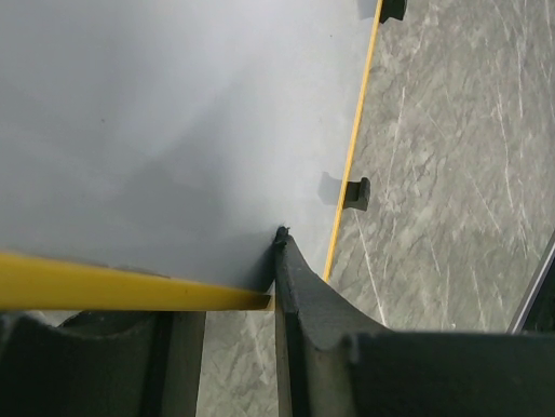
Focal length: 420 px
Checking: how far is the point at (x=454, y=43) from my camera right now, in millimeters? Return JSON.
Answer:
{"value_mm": 383}
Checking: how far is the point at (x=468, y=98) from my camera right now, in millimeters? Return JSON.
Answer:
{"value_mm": 395}
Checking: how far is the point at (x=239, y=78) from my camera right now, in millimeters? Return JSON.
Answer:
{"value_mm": 119}
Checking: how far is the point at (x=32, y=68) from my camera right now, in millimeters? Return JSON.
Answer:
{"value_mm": 63}
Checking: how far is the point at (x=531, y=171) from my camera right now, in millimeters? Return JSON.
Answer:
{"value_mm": 468}
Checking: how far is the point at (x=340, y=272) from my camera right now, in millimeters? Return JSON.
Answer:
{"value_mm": 295}
